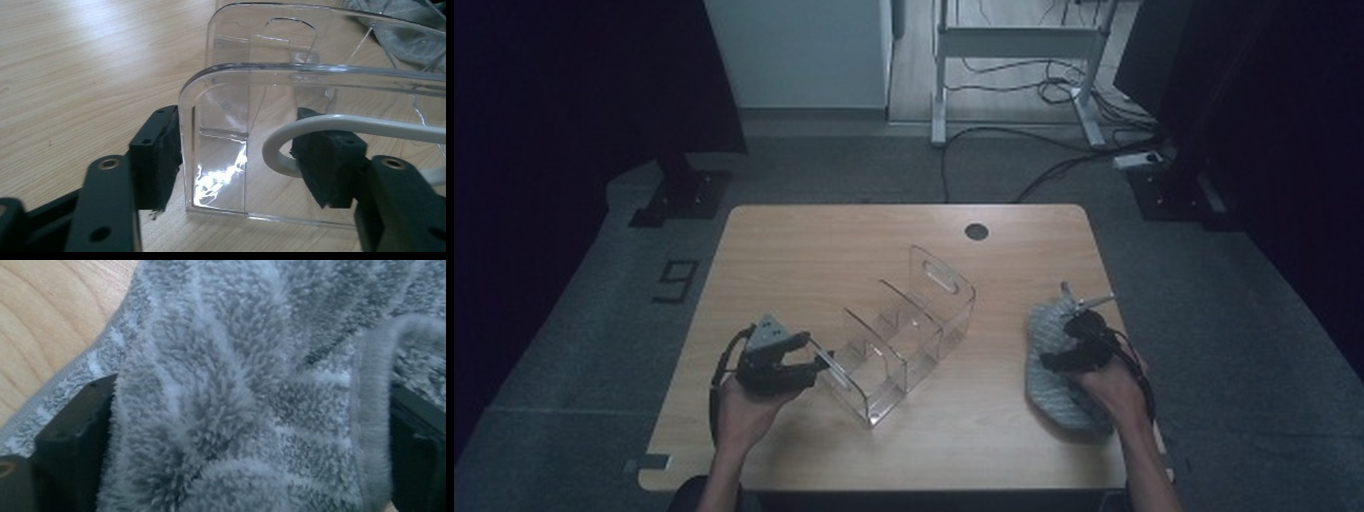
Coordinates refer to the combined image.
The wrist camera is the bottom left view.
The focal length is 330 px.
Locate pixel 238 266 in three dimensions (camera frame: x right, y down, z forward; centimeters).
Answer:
(0.3, -2.6, 7.2)

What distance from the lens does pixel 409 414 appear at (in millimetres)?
77

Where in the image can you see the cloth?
[248, 347]

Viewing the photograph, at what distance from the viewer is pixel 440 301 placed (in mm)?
93

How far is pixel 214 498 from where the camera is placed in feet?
0.254

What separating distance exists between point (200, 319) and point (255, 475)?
0.127 feet

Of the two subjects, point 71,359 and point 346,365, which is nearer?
point 346,365

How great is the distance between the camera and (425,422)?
0.073m

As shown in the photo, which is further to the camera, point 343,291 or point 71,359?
point 71,359

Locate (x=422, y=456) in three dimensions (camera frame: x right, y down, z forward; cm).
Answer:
(4.2, 1.5, 7.1)

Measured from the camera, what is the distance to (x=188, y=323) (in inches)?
2.79

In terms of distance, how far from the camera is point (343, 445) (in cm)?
8.1

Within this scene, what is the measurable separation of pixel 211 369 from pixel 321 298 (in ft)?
0.106

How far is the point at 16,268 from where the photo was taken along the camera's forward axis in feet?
0.390

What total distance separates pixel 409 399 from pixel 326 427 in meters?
0.021

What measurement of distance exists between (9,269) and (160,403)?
0.307ft

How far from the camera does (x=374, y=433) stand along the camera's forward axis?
8.1cm
